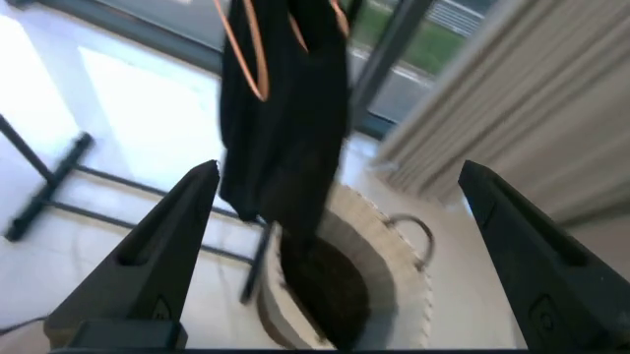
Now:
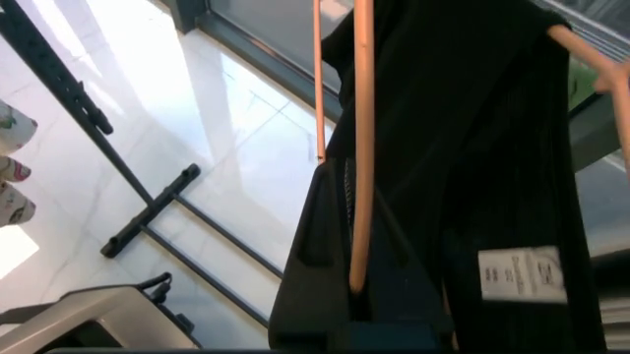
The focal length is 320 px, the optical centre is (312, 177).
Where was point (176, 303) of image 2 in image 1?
hidden
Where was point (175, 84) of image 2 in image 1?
[31, 60]
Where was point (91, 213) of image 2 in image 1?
out of view
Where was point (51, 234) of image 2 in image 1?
out of view
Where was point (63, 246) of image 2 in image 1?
out of view
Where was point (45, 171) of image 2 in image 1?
out of view
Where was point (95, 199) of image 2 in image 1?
out of view
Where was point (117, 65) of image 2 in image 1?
out of view
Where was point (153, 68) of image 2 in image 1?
out of view
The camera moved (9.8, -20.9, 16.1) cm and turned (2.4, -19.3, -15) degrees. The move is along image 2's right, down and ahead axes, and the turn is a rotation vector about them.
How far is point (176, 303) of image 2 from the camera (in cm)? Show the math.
Match in image 1: hidden, so can't triangulate
Depth ≈ 99.3 cm
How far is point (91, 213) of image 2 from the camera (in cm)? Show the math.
Match in image 1: out of view, so can't triangulate
Depth ≈ 104.1 cm
